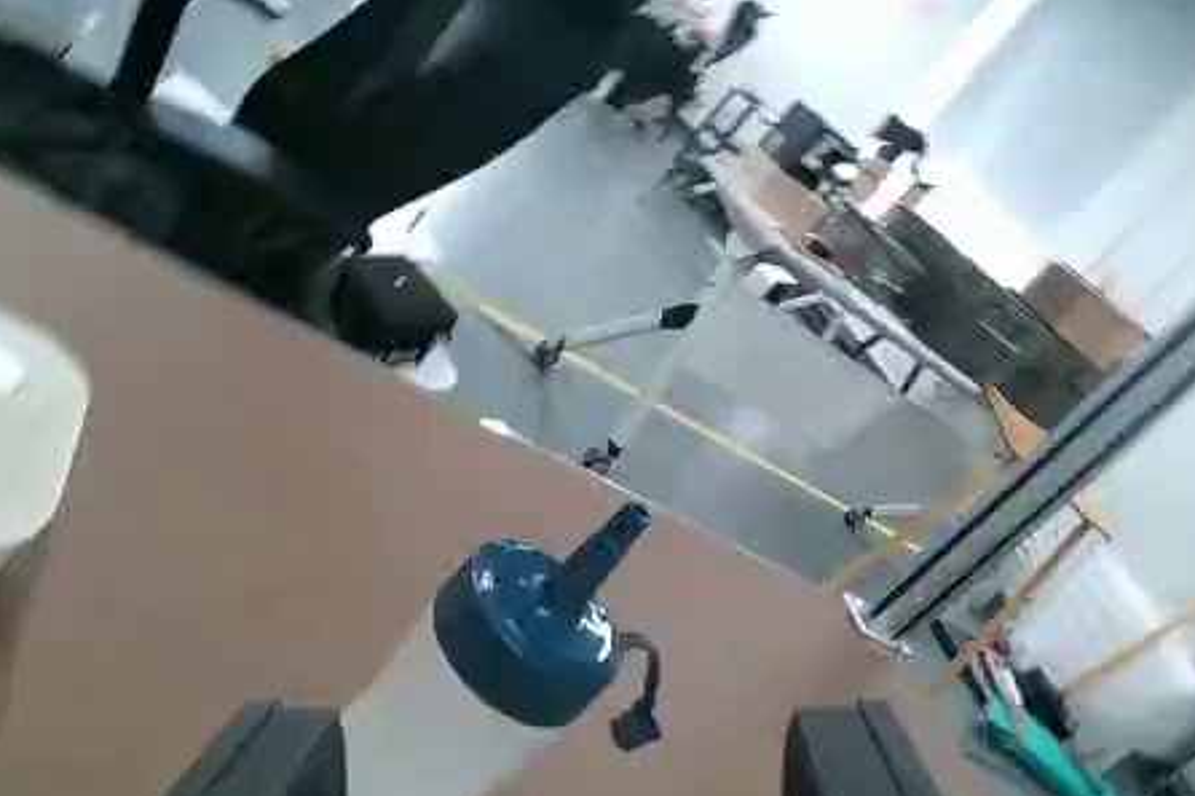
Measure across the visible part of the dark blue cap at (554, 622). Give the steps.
True size ≈ 4.8 cm
Edge pixels: (535, 550), (579, 714)
Size in the image = √((579 - 535)² + (714 - 550)²) = 170 px
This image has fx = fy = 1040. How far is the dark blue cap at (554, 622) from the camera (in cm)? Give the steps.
Depth = focal length · true size / size in the image = 1040 · 4.8 / 170 = 29.4 cm
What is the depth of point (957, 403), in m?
3.276
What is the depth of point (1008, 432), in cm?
258.8
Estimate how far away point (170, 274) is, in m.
0.595
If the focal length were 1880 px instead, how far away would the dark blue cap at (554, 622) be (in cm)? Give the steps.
Depth = focal length · true size / size in the image = 1880 · 4.8 / 170 = 53.1 cm
